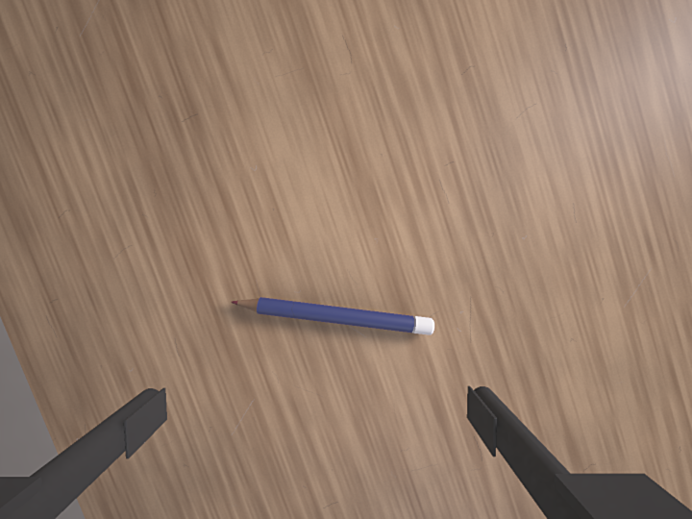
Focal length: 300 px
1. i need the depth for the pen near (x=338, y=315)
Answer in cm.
approximately 15.5cm
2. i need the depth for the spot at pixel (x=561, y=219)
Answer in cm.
approximately 16.0cm
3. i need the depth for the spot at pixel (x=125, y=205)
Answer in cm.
approximately 16.1cm
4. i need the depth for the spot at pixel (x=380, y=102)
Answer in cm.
approximately 15.6cm
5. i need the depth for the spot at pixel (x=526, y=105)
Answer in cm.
approximately 15.6cm
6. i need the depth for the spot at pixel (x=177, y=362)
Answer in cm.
approximately 16.7cm
